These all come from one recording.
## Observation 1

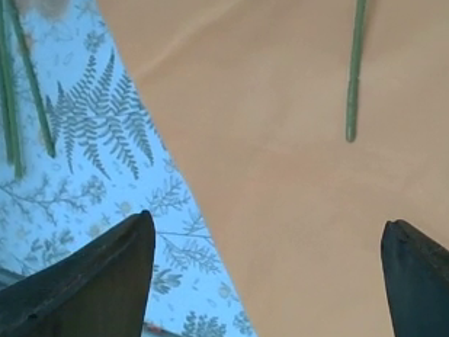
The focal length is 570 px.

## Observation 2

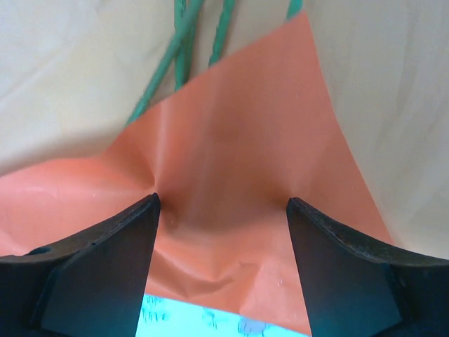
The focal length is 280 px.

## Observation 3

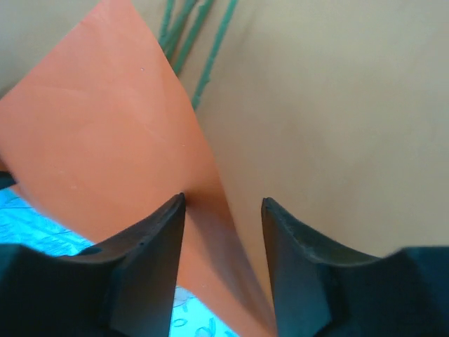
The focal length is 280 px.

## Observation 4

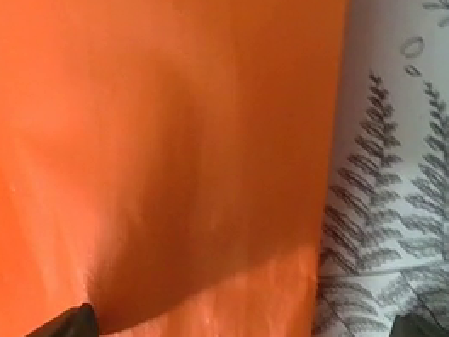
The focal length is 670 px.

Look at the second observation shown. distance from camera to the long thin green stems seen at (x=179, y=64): 0.131 m
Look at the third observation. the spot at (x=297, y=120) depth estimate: 0.183 m
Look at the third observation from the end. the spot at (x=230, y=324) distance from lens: 0.183 m
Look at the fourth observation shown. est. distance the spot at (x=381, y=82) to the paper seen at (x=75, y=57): 0.085 m
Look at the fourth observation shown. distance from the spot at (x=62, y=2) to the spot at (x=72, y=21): 0.006 m
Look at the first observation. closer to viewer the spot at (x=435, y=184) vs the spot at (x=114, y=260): the spot at (x=114, y=260)
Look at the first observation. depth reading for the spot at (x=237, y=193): 0.397 m
